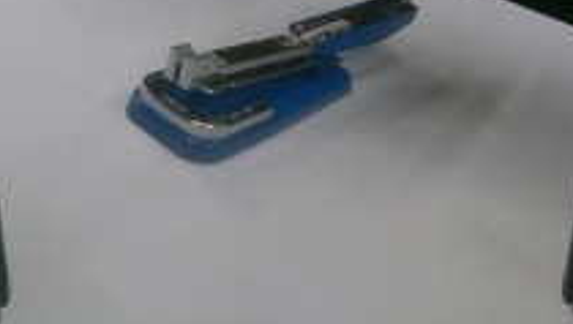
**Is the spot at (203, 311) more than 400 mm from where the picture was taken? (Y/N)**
N.

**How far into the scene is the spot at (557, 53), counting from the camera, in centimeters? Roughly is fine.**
The estimated depth of the spot at (557, 53) from the camera is 52 cm.

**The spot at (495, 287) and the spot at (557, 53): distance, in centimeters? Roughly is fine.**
In the real scene, the spot at (495, 287) and the spot at (557, 53) are separated by 34 cm, point to point.

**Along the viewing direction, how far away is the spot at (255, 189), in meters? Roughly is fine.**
The depth of the spot at (255, 189) is 0.25 m.

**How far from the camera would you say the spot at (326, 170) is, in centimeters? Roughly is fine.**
The spot at (326, 170) is at a depth of 28 cm.

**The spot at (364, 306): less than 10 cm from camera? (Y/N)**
N.

